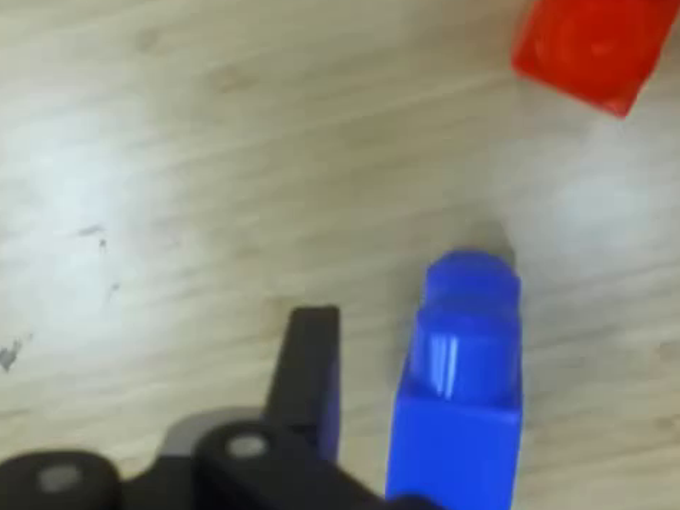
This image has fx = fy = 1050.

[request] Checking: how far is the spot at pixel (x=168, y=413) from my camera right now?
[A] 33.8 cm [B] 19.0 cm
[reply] [A] 33.8 cm
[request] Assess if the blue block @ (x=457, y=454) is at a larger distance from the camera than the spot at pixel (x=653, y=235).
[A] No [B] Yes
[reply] [A] No
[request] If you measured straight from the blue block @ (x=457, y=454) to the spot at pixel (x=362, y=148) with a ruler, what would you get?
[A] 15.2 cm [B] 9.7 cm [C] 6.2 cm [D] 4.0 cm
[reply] [B] 9.7 cm
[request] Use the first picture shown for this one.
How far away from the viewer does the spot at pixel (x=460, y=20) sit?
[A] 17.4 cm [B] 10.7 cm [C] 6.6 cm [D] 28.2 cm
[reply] [D] 28.2 cm
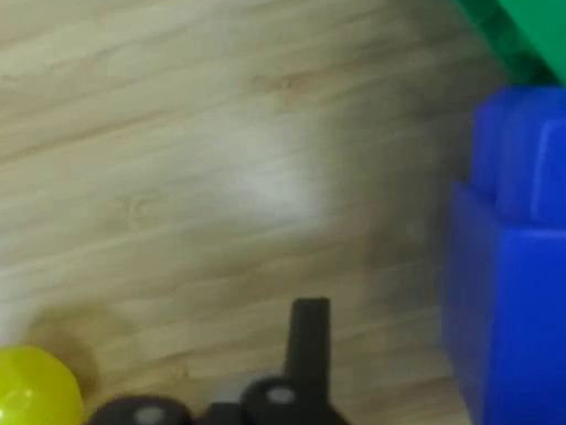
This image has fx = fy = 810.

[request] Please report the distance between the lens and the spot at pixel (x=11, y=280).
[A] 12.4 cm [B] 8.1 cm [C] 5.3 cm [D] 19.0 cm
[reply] [D] 19.0 cm
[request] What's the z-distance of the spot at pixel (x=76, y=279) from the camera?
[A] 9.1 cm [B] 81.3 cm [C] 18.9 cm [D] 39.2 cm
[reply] [C] 18.9 cm
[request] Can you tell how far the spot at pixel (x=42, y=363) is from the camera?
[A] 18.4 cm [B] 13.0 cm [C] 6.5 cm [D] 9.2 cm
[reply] [A] 18.4 cm
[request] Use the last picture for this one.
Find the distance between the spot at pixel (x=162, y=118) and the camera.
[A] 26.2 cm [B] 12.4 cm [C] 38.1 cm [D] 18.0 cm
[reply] [D] 18.0 cm
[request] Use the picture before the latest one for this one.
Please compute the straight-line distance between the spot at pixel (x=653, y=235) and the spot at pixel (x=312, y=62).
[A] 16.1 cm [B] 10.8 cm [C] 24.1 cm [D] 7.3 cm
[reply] [B] 10.8 cm
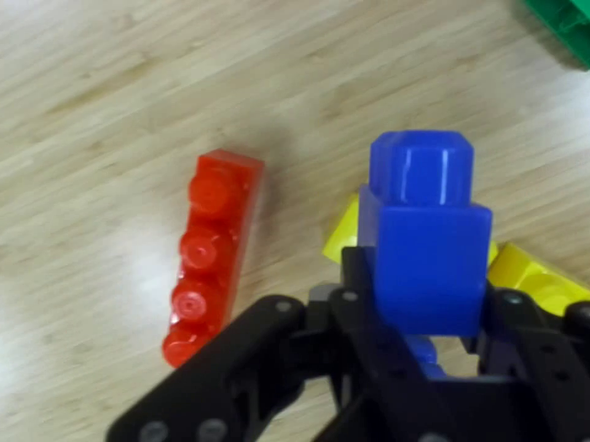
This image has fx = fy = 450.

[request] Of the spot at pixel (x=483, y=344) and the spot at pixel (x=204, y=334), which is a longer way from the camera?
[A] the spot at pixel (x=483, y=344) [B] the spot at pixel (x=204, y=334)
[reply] [B] the spot at pixel (x=204, y=334)
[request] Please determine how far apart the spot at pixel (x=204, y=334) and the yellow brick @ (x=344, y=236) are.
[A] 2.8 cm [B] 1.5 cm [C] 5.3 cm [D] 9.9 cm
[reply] [D] 9.9 cm
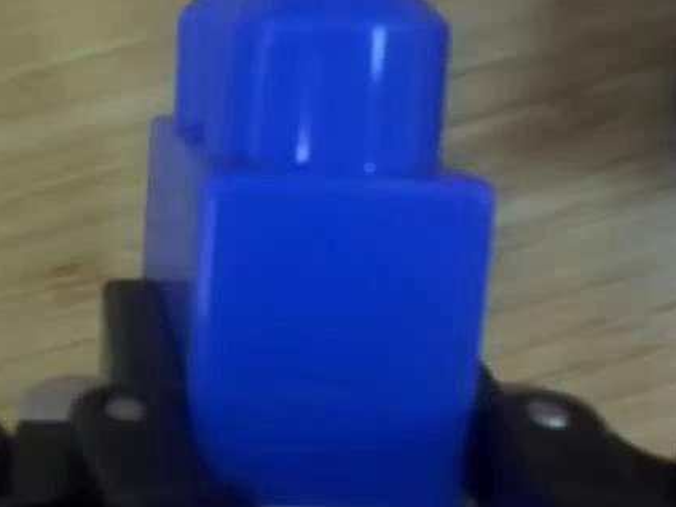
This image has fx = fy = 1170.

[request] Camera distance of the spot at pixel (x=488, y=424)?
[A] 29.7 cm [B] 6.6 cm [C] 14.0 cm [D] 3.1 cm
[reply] [C] 14.0 cm
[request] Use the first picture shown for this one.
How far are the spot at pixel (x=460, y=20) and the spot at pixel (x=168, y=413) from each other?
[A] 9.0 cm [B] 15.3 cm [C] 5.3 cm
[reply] [B] 15.3 cm
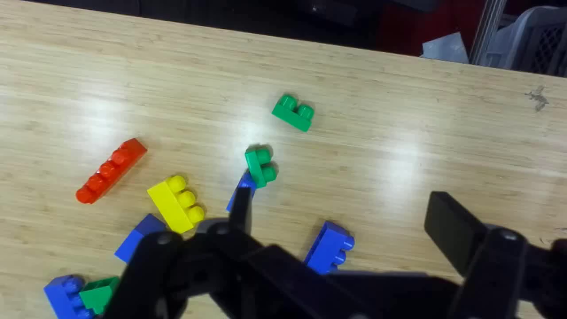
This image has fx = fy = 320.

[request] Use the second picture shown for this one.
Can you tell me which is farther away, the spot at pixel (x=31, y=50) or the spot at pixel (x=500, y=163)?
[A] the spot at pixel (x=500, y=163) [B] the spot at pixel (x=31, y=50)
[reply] [B] the spot at pixel (x=31, y=50)
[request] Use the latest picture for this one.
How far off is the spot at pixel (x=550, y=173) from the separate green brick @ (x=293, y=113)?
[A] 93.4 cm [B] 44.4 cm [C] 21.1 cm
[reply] [B] 44.4 cm
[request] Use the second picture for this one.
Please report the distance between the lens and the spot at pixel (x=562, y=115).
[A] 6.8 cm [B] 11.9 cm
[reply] [B] 11.9 cm
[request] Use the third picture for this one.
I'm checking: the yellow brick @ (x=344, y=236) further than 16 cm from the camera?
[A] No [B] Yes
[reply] [B] Yes
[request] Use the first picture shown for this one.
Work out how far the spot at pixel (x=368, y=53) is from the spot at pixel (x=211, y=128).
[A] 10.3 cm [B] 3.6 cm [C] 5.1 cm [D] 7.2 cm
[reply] [C] 5.1 cm
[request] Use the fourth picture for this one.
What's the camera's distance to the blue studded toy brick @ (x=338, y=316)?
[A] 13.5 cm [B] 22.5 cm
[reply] [A] 13.5 cm
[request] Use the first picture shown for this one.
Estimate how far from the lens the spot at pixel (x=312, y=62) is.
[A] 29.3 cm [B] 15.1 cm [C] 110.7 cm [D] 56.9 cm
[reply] [A] 29.3 cm
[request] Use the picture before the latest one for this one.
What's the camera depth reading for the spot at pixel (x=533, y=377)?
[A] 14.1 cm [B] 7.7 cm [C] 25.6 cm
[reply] [C] 25.6 cm
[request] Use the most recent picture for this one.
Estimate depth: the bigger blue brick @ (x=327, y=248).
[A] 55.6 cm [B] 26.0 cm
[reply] [A] 55.6 cm
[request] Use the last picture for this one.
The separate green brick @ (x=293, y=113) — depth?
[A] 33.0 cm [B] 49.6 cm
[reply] [B] 49.6 cm
